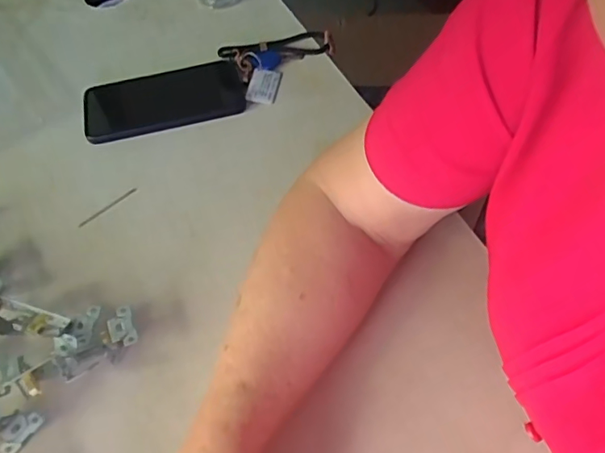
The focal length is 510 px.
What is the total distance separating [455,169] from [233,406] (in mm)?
202

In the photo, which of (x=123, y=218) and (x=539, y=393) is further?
(x=123, y=218)

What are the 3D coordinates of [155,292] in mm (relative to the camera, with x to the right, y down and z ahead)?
(-126, 56, 437)

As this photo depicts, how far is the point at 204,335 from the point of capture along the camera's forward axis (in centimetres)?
40.5

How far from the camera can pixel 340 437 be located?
35.8cm

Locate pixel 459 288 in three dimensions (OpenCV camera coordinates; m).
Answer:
(0.129, 0.051, 0.419)

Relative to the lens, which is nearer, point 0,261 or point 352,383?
point 352,383

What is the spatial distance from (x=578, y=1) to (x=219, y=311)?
0.314 m

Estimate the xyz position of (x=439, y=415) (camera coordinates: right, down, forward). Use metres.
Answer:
(0.098, 0.135, 0.366)

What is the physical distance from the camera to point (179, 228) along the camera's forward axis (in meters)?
0.467

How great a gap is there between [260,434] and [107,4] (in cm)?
58.4

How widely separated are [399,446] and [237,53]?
432mm

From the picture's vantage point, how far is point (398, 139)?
0.334 m

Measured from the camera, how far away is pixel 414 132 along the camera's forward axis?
0.325m

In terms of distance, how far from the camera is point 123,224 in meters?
0.478

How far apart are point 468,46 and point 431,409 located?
24.7 cm

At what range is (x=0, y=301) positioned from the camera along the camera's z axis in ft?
1.309

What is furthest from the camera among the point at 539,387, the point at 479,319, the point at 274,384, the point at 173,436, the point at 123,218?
the point at 123,218

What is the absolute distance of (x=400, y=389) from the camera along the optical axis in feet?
1.229

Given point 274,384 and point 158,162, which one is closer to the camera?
point 274,384

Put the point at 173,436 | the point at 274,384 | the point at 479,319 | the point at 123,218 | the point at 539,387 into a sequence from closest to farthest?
the point at 539,387 → the point at 274,384 → the point at 173,436 → the point at 479,319 → the point at 123,218

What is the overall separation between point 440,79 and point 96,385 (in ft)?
1.069

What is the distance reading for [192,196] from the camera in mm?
491
